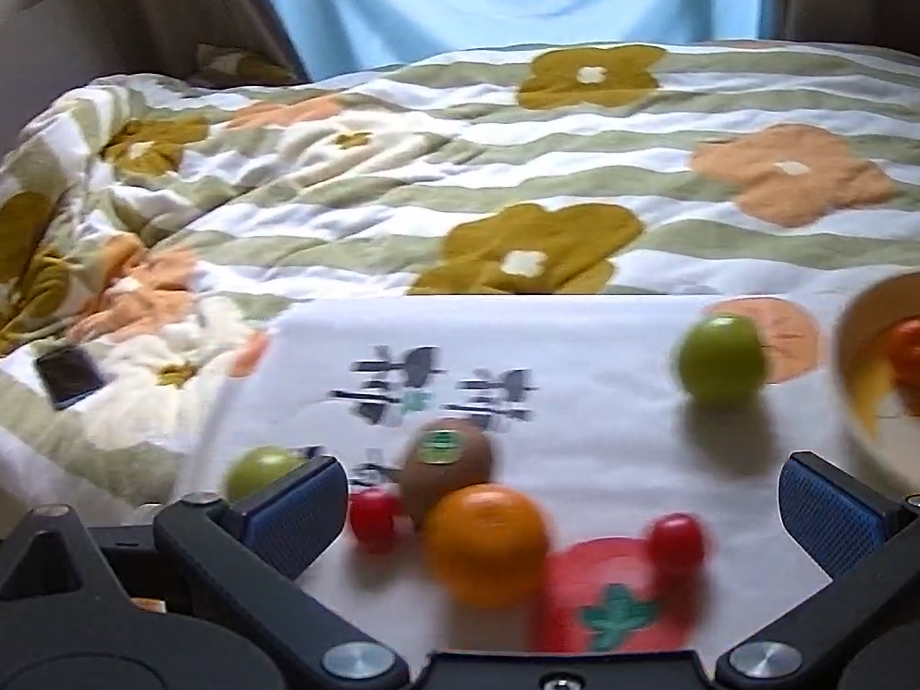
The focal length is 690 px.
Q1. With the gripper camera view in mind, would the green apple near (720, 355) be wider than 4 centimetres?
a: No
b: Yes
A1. b

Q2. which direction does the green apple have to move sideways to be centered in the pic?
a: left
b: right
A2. a

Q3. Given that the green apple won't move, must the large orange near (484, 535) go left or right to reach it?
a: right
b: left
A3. a

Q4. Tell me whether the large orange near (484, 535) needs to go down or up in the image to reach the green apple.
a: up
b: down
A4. a

